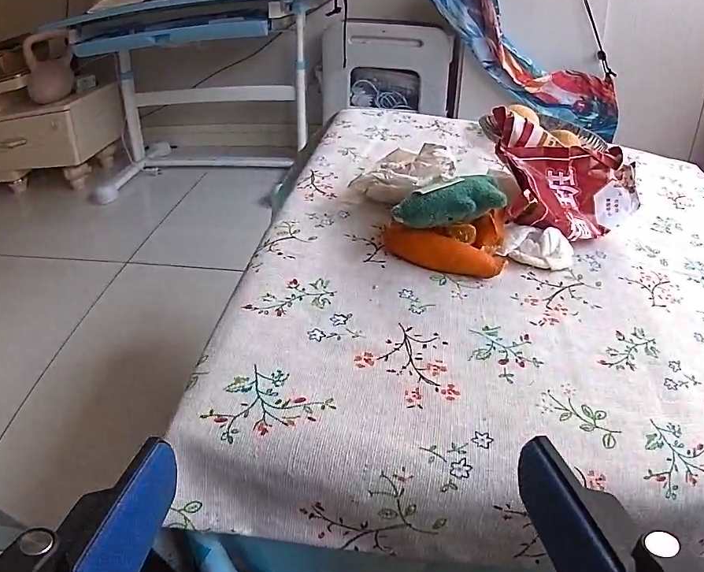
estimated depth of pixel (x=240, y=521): 7.5 inches
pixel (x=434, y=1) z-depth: 43.0 inches
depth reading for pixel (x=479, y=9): 43.0 inches
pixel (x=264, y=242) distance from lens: 12.9 inches
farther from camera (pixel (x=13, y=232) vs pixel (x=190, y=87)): pixel (x=190, y=87)
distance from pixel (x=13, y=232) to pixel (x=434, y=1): 54.2 inches
